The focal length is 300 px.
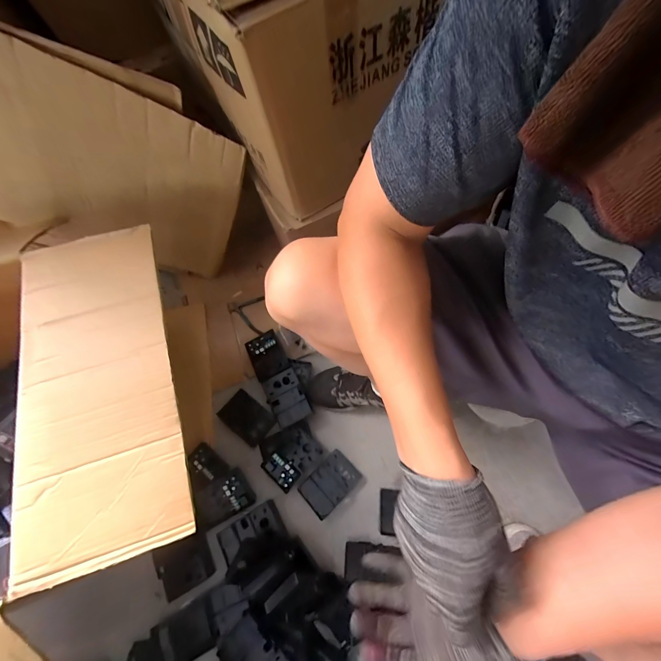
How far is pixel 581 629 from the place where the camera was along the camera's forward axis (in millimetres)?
246

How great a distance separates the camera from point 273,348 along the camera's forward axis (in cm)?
80.1

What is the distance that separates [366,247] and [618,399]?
28.1 cm

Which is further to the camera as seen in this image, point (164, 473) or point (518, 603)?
point (164, 473)

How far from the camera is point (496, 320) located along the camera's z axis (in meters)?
0.378

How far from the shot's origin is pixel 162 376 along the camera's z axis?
472 mm

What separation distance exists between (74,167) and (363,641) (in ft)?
2.969

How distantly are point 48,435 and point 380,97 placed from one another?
696mm

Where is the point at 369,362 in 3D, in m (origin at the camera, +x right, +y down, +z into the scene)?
(0.035, 0.028, 0.274)

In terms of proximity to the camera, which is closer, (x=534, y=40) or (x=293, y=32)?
(x=534, y=40)

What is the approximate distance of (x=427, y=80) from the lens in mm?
201

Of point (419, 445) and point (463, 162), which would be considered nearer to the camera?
point (463, 162)

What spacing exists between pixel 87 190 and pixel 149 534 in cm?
69.0

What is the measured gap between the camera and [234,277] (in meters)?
0.909

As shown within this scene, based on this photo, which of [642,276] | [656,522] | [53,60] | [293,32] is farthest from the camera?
[53,60]

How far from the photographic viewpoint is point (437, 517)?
9.76 inches

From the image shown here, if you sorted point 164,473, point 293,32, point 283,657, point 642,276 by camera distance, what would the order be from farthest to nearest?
1. point 283,657
2. point 164,473
3. point 293,32
4. point 642,276

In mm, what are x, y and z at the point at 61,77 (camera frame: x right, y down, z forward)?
(-423, -398, 478)

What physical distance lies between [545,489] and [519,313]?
572 mm

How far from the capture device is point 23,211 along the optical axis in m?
0.681

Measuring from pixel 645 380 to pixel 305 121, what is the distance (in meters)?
0.499

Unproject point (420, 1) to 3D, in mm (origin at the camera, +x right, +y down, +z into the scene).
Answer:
(114, -418, 386)

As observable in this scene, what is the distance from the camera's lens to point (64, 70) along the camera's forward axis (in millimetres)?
474
